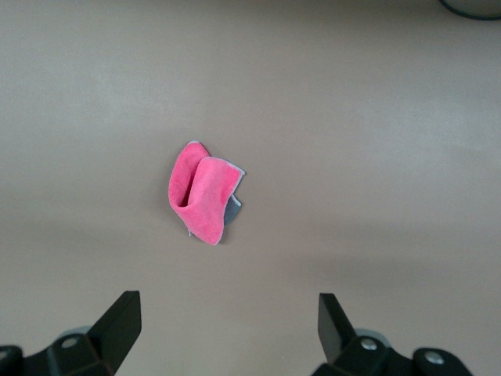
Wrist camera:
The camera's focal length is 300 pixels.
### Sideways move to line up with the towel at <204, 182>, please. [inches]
2.7 in left, more or less.

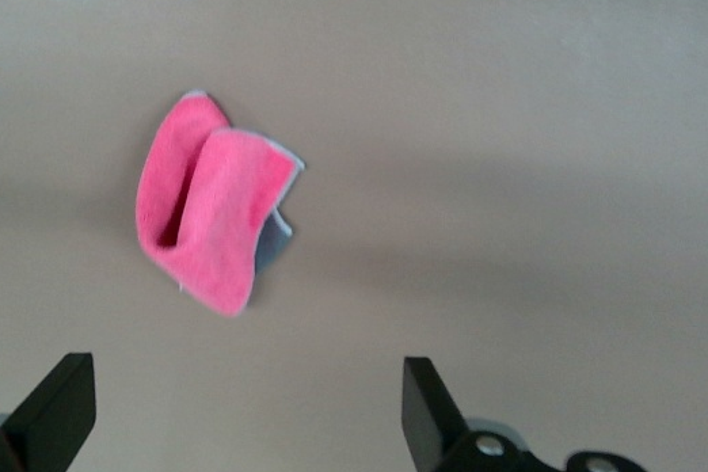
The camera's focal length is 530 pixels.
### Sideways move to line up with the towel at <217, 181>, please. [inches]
1.6 in left, more or less.

